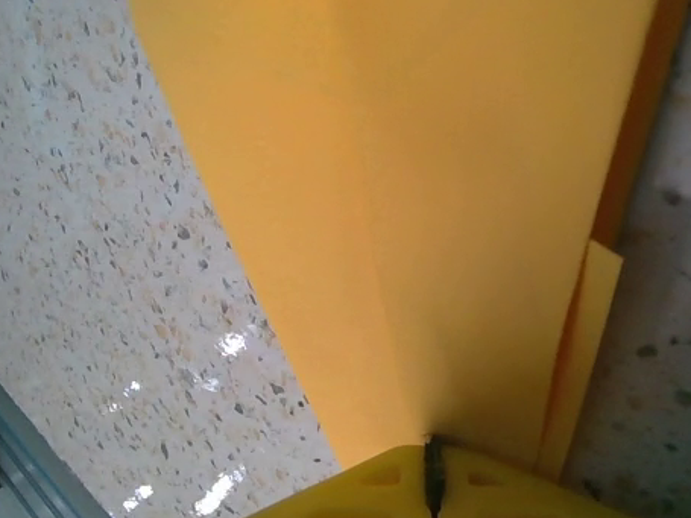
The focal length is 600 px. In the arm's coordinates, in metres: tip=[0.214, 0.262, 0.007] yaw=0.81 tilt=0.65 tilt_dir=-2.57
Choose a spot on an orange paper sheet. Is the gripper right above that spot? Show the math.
Orange paper sheet: at (394, 69)
Spot straight below the gripper: (445, 472)
Gap right in the image ≈ -0.004 m
Gap up in the image ≈ 0.061 m
Image right, in the arm's axes = (cos(yaw), sin(yaw)) = (cos(0.81), sin(0.81)) = (0.689, 0.724)
Image up, in the arm's axes = (-sin(yaw), cos(yaw)) = (-0.724, 0.689)
Move = gap right * image right + gap up * image up = -0.004 * (0.689, 0.724) + 0.061 * (-0.724, 0.689) = (-0.047, 0.039) m
New position = tip + move = (0.214, 0.262) + (-0.047, 0.039) = (0.167, 0.301) m
Length of the move = sqrt((-0.047)^2 + 0.039^2) = 0.061 m
Lined up (within 0.02 m)? 0.061 >= 0.02, so no
